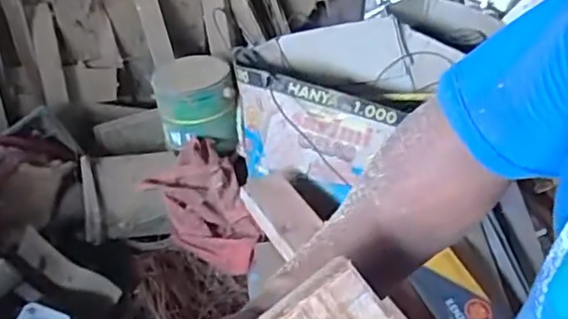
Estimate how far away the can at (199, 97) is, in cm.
137.5
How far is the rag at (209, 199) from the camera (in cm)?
126.7
